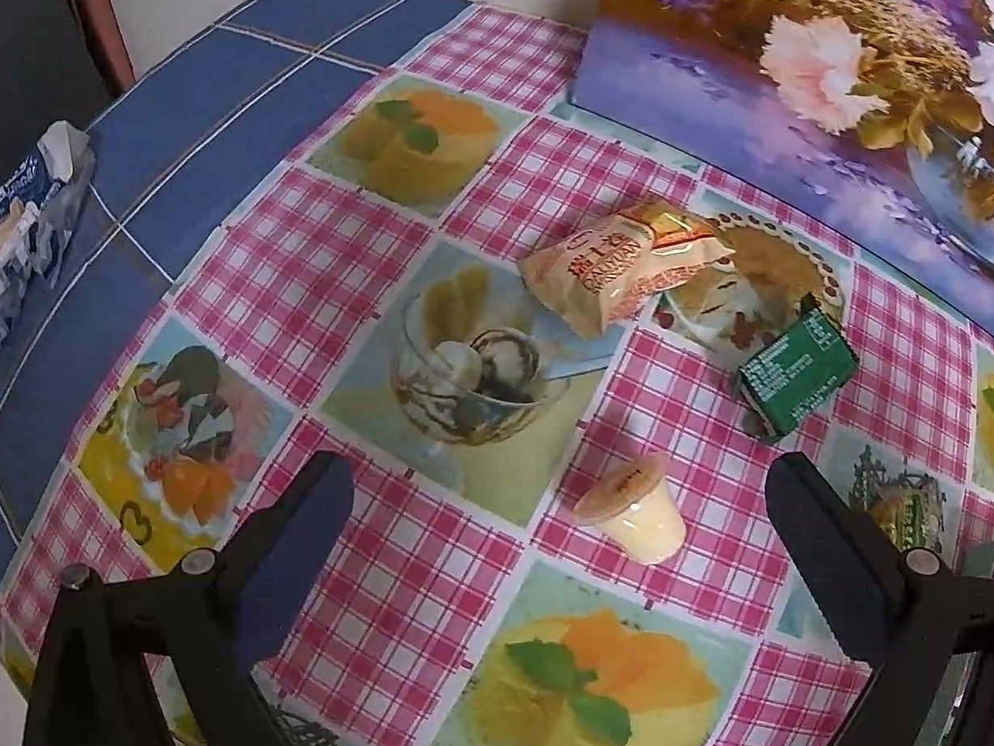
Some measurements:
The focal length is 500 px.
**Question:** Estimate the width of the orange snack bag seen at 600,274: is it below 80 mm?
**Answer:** yes

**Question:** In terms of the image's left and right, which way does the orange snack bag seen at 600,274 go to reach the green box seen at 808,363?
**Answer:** right

